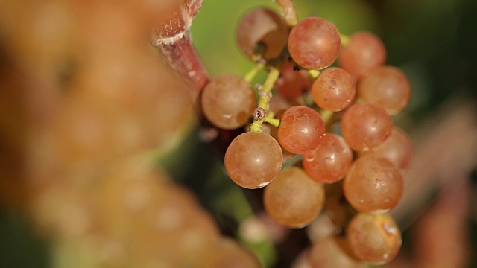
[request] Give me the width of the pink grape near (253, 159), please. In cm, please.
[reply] 1.3 cm
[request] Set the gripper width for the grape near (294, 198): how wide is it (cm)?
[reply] 1.5 cm
